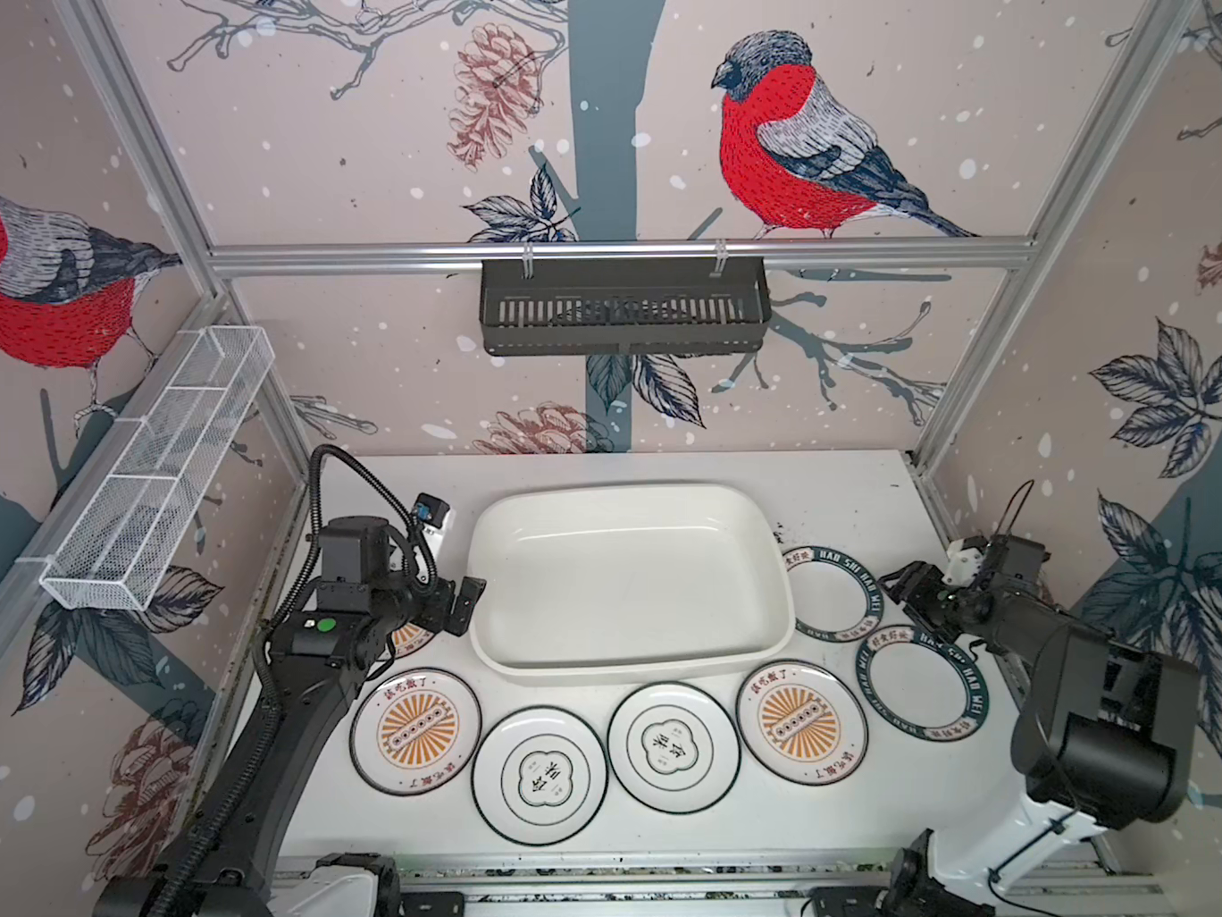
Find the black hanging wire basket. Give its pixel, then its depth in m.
(528, 307), 0.954 m
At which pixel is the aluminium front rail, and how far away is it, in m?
(697, 916), 0.765 m
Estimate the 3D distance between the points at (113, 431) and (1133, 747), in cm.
104.2
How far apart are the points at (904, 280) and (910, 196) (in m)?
0.13
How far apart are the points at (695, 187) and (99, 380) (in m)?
0.80
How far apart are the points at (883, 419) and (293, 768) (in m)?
1.12
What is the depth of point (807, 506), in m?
1.16
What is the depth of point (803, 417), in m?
1.22
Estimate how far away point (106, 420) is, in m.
0.78
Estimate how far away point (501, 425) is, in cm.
122.6
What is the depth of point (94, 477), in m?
0.72
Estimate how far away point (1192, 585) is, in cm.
70.3
